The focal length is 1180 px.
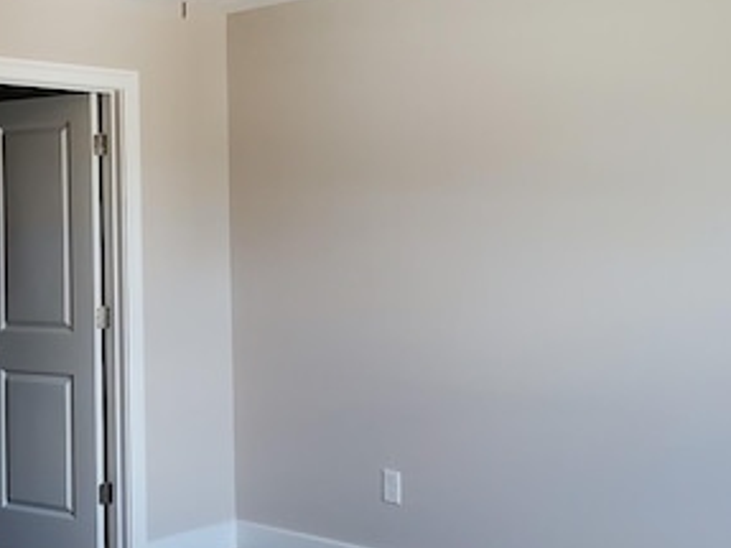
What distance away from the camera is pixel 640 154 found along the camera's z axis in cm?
400

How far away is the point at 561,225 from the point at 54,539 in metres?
2.45

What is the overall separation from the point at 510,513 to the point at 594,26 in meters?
1.74

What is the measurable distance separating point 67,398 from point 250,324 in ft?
2.78

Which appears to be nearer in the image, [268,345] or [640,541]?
[640,541]

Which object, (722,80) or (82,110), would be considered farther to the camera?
(82,110)

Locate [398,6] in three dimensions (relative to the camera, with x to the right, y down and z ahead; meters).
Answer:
(0.13, -1.04, 4.58)

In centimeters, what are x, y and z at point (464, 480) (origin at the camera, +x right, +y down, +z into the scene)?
(36, 76, 450)

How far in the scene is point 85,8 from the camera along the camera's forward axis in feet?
14.8

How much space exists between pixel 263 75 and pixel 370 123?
24.1 inches

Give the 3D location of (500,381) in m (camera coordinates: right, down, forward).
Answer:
(0.48, 0.38, 4.38)

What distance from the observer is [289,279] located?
4977mm

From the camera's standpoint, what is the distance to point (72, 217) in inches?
188

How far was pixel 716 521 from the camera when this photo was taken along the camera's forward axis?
3.91 m

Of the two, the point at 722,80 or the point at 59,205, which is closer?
the point at 722,80

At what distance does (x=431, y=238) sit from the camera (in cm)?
454

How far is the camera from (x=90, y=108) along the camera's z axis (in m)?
4.69

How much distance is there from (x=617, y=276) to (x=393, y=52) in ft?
4.11

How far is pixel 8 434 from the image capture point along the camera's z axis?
199 inches

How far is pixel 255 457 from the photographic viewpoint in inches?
201

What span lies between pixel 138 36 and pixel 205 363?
55.8 inches
